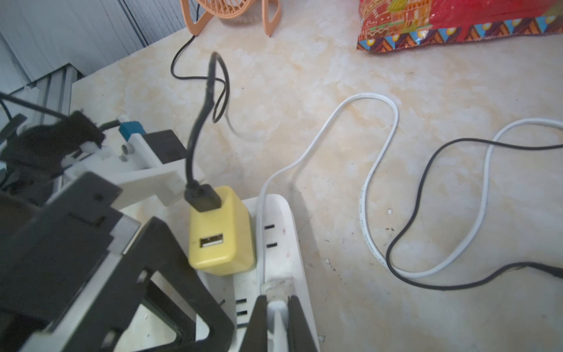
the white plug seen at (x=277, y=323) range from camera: 8.0 centimetres
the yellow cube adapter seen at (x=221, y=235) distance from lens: 10.3 centimetres
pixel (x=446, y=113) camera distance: 18.2 centimetres
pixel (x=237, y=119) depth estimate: 22.8 centimetres
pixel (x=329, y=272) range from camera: 14.6 centimetres
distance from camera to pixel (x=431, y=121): 18.1 centimetres
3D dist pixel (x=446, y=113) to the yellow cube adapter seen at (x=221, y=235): 21.9 centimetres
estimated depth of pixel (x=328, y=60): 24.0 centimetres
